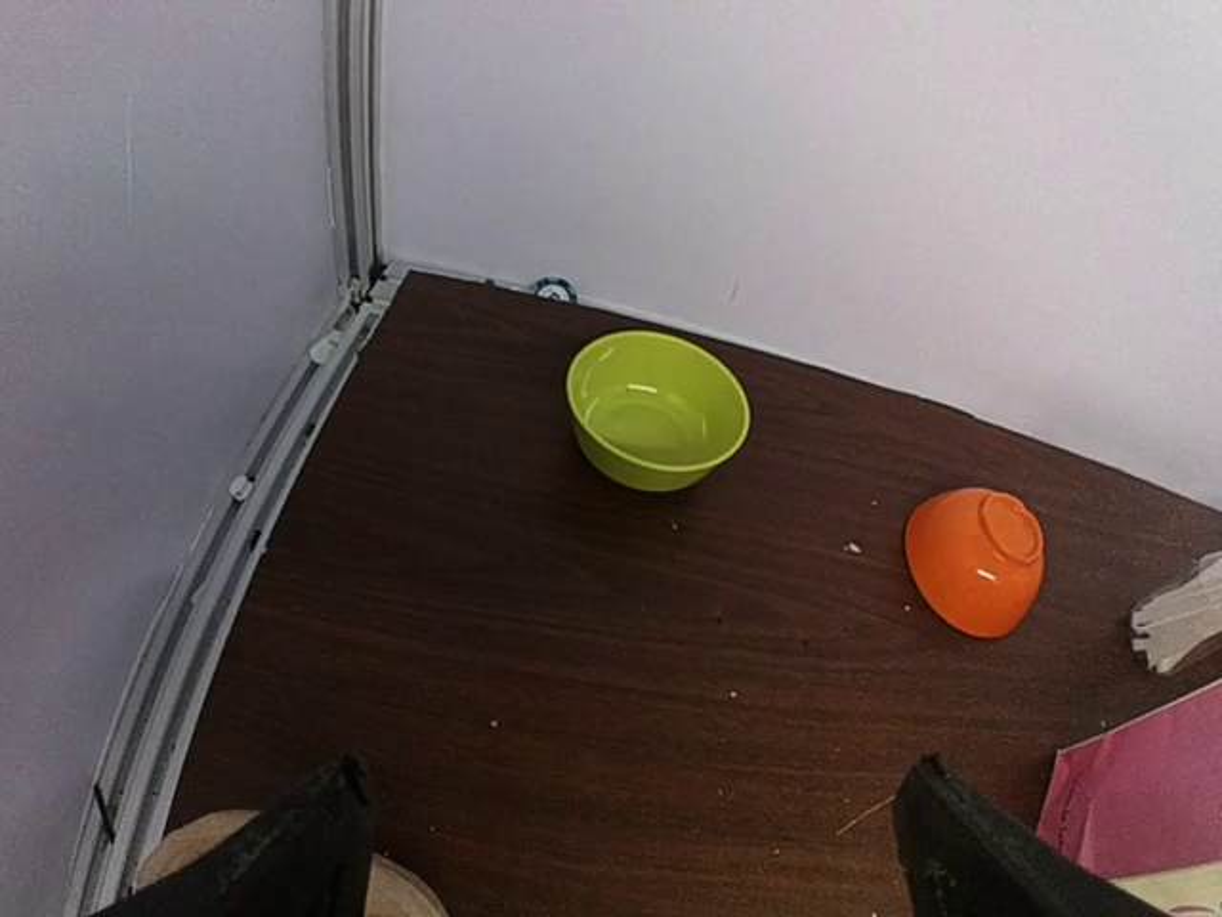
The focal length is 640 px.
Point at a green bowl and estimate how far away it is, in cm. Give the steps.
Position in the image: (659, 405)
Edge pixels: (571, 410), (749, 410)
Size in the image = 749 - 571 = 178 px
Real size ~ 11.1 cm
Distance = focal length * real size / size in the image = 640 * 11.1 / 178 = 39.9 cm
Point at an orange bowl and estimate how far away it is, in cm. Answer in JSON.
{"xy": [974, 543], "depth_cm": 38.2}
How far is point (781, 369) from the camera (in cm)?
50.9
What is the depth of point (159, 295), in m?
0.26
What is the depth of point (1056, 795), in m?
0.32
